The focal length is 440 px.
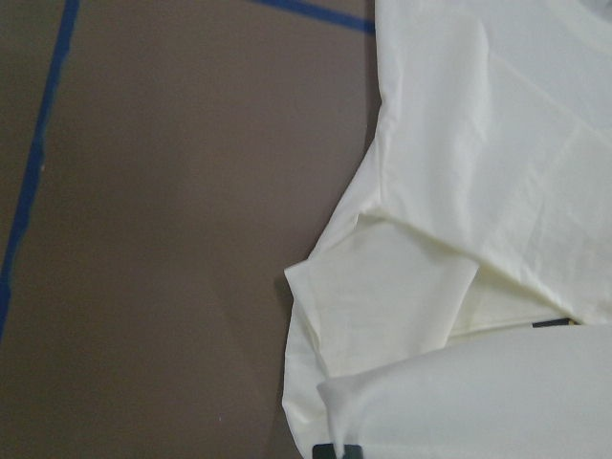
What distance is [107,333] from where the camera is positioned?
0.303 m

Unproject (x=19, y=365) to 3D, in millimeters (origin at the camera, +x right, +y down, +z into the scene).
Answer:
(-190, 89, 293)

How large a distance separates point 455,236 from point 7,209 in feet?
1.054

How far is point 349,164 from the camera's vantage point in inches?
13.21

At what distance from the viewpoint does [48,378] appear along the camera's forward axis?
29.6 centimetres

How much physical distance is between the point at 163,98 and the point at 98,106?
4.5 centimetres

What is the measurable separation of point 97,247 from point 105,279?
23mm

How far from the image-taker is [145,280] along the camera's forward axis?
0.310 metres

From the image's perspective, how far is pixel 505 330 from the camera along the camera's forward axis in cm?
34.3

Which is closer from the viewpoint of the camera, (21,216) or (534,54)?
(21,216)

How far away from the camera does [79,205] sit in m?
0.307

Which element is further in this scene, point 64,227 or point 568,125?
point 568,125

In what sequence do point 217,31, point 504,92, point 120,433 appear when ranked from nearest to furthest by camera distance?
point 120,433 < point 217,31 < point 504,92

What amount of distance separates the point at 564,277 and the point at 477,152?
0.400 feet

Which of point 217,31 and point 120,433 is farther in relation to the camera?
point 217,31

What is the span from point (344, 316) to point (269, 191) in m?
0.106

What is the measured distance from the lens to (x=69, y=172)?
1.008 feet

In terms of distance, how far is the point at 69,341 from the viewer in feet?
0.982

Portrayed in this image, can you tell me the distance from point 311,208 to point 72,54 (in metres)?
0.200

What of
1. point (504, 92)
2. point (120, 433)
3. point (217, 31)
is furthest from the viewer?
point (504, 92)

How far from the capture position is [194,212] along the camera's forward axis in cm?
31.8

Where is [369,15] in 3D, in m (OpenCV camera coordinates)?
(0.049, -0.168, 0.345)

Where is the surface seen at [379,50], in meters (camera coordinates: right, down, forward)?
(0.056, -0.140, 0.343)
